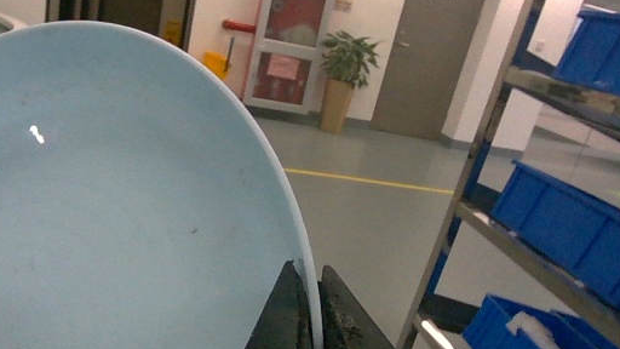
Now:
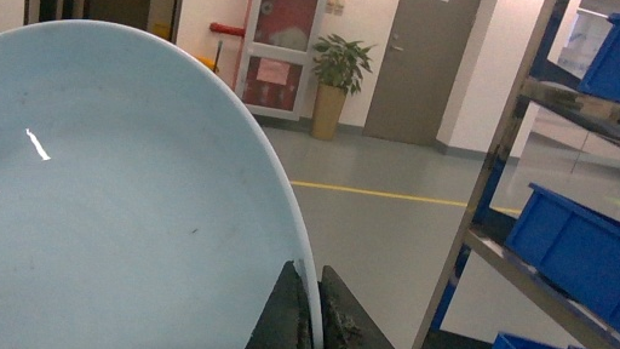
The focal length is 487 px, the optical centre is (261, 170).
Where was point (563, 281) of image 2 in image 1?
[538, 242]
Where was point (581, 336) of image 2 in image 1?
[549, 283]
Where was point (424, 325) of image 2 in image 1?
[419, 291]
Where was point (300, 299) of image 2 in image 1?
on the gripper
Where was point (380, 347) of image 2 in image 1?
on the gripper
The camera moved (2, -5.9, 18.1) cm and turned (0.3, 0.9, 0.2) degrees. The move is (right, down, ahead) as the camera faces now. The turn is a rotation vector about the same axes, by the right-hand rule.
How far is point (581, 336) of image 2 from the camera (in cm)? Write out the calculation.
Match in image 1: (549, 283)
Lens distortion: small
Corrected for the turn = (549, 283) rotated by (-0.3, -0.9, -0.2) degrees = (540, 284)
Parallax in y = 284 − 336 = -52 px
Pixels from centre = 284 − 170 = 114 px
Depth = (focal length × move down − pixels from centre × move ahead) / parallax = (487 × (-5.9) − 114 × 18.1) / (-52) = (-2873.3 − 2063.4) / (-52) = -4936.7 / (-52) = 94.9 cm
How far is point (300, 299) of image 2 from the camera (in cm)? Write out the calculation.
Match in image 1: it moves with the camera, so can't triangulate
Depth ≈ 8.3 cm
